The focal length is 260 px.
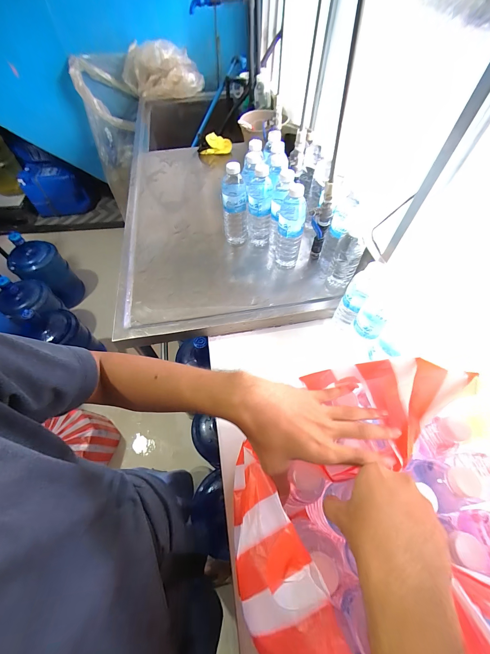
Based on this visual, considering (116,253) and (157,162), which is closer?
(157,162)

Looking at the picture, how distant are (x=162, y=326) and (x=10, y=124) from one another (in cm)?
180.8

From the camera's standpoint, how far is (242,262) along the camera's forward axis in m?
0.73

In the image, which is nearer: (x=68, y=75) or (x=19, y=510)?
(x=19, y=510)

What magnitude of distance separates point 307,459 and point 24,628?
0.23m

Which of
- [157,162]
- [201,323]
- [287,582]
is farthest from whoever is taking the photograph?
[157,162]

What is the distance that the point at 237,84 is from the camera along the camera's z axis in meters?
1.13

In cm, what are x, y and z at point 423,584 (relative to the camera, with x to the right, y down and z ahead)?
(10.9, 15.7, 16.0)

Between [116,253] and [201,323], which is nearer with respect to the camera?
[201,323]

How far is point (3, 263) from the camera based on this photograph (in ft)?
4.47

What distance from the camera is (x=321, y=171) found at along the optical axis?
677mm

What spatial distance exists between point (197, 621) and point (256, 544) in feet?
1.14

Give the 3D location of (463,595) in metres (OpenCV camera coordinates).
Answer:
(0.162, 0.200, 0.195)

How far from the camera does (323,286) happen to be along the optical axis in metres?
0.69

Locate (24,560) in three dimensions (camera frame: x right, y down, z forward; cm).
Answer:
(-15.5, 16.5, 18.5)

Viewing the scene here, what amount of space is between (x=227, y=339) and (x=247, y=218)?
316 mm

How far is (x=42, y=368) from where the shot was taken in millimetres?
268

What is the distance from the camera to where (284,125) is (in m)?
0.86

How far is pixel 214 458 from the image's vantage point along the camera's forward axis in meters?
0.93

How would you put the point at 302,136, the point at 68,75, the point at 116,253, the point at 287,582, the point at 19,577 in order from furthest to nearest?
the point at 116,253, the point at 68,75, the point at 302,136, the point at 287,582, the point at 19,577

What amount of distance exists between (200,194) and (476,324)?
33.77 inches

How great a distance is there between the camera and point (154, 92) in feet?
4.41

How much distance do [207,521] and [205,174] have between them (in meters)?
1.14
